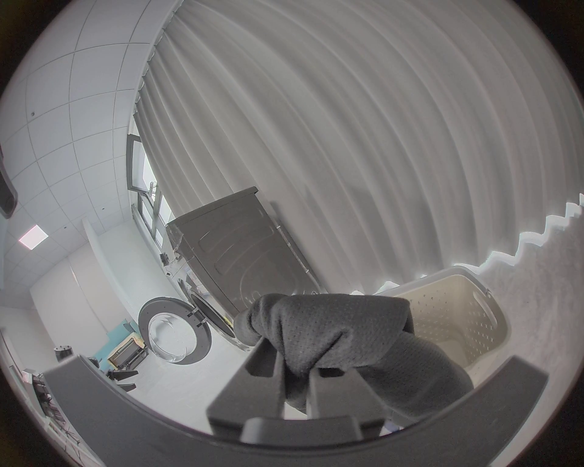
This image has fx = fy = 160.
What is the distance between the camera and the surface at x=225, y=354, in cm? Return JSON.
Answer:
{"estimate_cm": 101.5}
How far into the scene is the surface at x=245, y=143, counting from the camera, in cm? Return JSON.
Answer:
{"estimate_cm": 75.5}
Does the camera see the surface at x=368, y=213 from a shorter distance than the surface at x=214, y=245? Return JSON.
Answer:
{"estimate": false}
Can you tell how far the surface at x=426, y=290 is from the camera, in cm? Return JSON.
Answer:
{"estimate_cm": 33.3}
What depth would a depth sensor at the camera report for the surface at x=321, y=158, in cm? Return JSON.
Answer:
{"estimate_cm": 68.0}
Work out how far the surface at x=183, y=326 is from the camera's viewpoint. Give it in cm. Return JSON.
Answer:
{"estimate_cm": 68.0}
